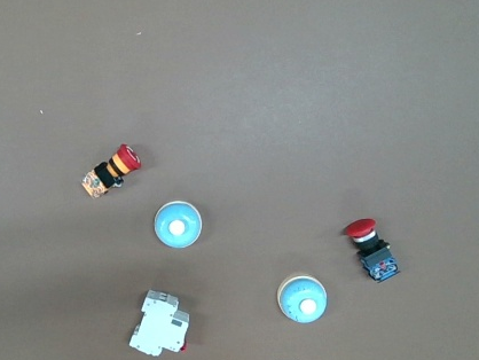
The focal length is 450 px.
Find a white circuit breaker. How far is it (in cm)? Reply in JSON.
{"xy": [162, 329], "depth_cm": 58.9}
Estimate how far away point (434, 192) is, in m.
0.575
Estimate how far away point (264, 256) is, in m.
0.604
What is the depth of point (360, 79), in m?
0.564
